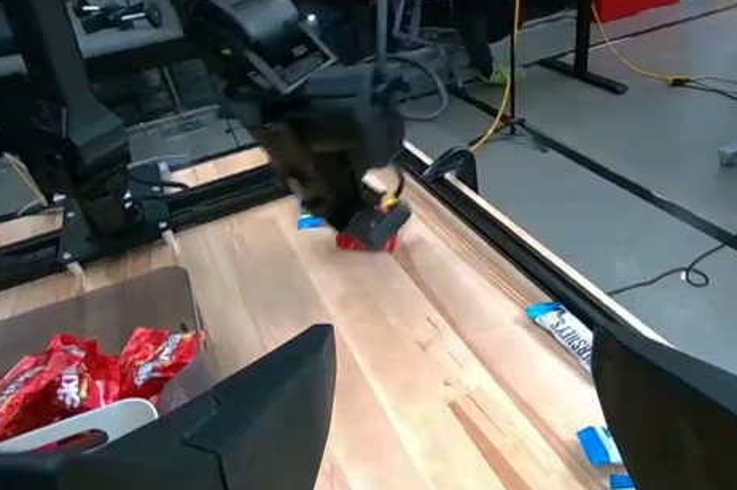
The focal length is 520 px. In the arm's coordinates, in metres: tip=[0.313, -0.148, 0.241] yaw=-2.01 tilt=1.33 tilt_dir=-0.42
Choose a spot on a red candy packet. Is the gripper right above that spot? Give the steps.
Red candy packet: pixel (159, 352)
Spot straight below the gripper: below the picture
Offset right in the picture ≈ -0.230 m
Offset up in the picture ≈ 0.201 m
Picture right, in the arm's axes = (cos(yaw), sin(yaw)) = (cos(-2.01), sin(-2.01)) = (-0.425, -0.905)
Picture up, in the arm's axes = (-sin(yaw), cos(yaw)) = (0.905, -0.425)
Move = offset right × picture right + offset up × picture up = -0.230 × (-0.425, -0.905) + 0.201 × (0.905, -0.425) = (0.280, 0.123) m
Goal = tip + move = (0.313, -0.148) + (0.280, 0.123) = (0.593, -0.025) m
Distance to move = √(0.280² + 0.123²) = 0.306 m
Lined up (within 0.02 m)? 0.306 ≥ 0.02, so no
